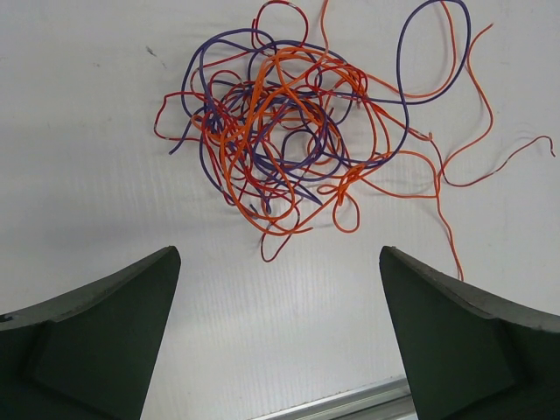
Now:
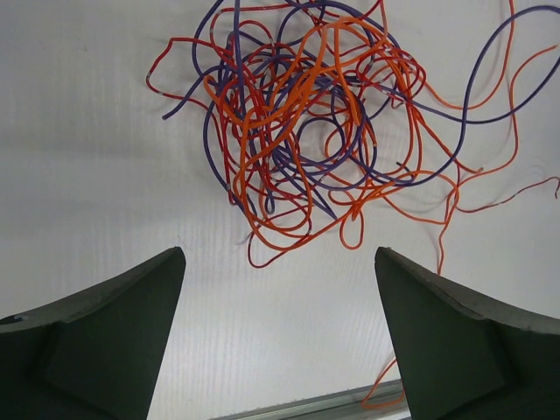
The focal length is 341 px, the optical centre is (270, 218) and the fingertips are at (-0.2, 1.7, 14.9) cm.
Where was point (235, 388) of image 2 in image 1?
[279, 383]
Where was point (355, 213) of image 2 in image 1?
[340, 197]
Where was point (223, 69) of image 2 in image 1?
[206, 108]
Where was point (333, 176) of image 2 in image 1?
[314, 172]
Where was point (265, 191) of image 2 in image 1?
[258, 193]
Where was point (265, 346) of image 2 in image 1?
[296, 337]
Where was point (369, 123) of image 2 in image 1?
[332, 123]
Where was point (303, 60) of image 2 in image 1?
[269, 89]
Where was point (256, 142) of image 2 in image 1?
[247, 159]
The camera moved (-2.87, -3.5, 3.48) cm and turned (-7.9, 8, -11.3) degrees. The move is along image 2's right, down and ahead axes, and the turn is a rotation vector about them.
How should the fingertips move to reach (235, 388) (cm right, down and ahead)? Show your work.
Same point in image 1: (279, 383)
Lens distortion: small
With the camera's turn undone = (279, 383) rotated by (7.9, -8, 11.3) degrees = (205, 324)
Parallax in y = 324 - 388 = -64 px
Pixels from centre = 324 - 218 = 106 px
Depth = (focal length * move down - pixels from centre * move ahead) / parallax = (341 * (-3.5) - 106 * 3.48) / (-64) = (-1193.5 - 368.88) / (-64) = -1562.38 / (-64) = 24.4 cm
Right of the camera = (x - centre x) * depth / focal length = (235 - 270) * 24.4 / 341 = -2.5 cm
Down from the camera = (y - centre y) * depth / focal length = (388 - 218) * 24.4 / 341 = 12.2 cm
From the fingertips = (right, down, depth) - fingertips = (-2.5, 12.2, 24.4) - (-0.2, 1.7, 14.9) = (-2.3, 10.5, 9.5) cm
Is that point where the fingertips would close? no
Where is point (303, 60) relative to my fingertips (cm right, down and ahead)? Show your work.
Same point in image 1: (269, 89)
Lens distortion: small
With the camera's turn undone = (269, 89) rotated by (7.9, -8, 11.3) degrees = (252, 29)
Parallax in x = 252 - 303 = -51 px
Pixels from centre = 252 - 270 = -18 px
Depth = (focal length * move right - pixels from centre * move ahead) / parallax = (341 * (-2.87) - (-18) * 3.48) / (-51) = (-978.67 - (-62.64)) / (-51) = -916.03 / (-51) = 18.0 cm
Right of the camera ≈ 1.8 cm
Down from the camera ≈ -8.5 cm
From the fingertips = (right, down, depth) - fingertips = (1.8, -8.5, 18.0) - (-0.2, 1.7, 14.9) = (2.0, -10.2, 3.1) cm
Is that point where the fingertips would close? no
